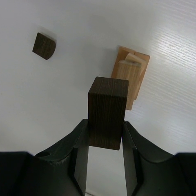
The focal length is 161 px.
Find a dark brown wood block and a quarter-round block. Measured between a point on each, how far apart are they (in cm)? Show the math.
Dark brown wood block: pixel (106, 110), depth ≈ 12.6 cm
Quarter-round block: pixel (44, 45), depth ≈ 26.4 cm
Offset in the image plane ≈ 14.3 cm
Depth offset = 26.4 - 12.6 = 13.8 cm
Straight-line distance = √(offset in the image plane² + depth offset²) = √(14.3² + 13.8²) = 19.9 cm
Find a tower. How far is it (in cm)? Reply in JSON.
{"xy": [132, 78], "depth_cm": 20.7}
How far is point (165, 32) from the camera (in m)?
0.24
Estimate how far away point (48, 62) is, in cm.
29.0
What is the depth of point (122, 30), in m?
0.25
